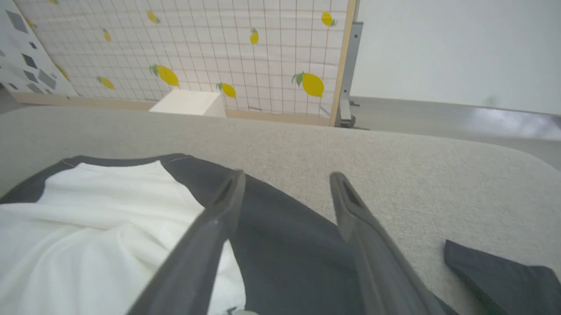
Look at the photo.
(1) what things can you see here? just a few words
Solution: dark cloth, white cloth, small white box, lemon-print panel, gripper fingers
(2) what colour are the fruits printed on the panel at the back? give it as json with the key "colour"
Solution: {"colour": "yellow"}
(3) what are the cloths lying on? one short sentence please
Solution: they're lying on a light grey, speckled surface.
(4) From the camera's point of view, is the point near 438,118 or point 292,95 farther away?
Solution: the point near 438,118
